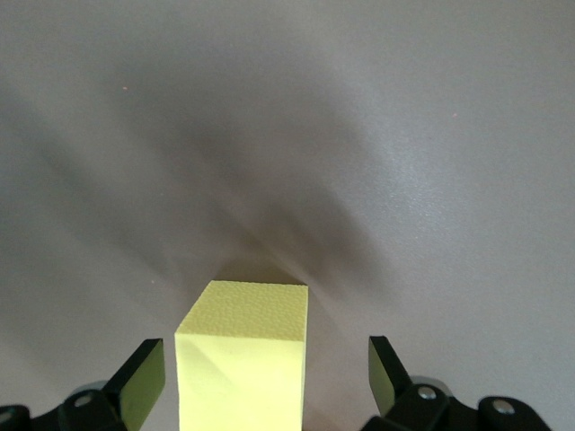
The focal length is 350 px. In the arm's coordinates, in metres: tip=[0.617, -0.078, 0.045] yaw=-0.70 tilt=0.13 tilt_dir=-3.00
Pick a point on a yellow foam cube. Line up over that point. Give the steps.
Yellow foam cube: pixel (244, 355)
Spot straight below the gripper: (266, 343)
Gap right in the picture ≈ -0.009 m
Gap up in the picture ≈ -0.001 m
Picture right, in the arm's axes = (cos(yaw), sin(yaw)) = (cos(-0.70), sin(-0.70)) = (0.765, -0.644)
Picture up, in the arm's axes = (-sin(yaw), cos(yaw)) = (0.644, 0.765)
Move = gap right * picture right + gap up * picture up = -0.009 * (0.765, -0.644) + (-0.001) * (0.644, 0.765) = (-0.008, 0.005) m
Target = tip + move = (0.617, -0.078) + (-0.008, 0.005) = (0.609, -0.073) m
Distance to move = sqrt((-0.008)^2 + 0.005^2) = 0.009 m
Lined up before the move (within 0.02 m)? 0.009 < 0.02, so yes
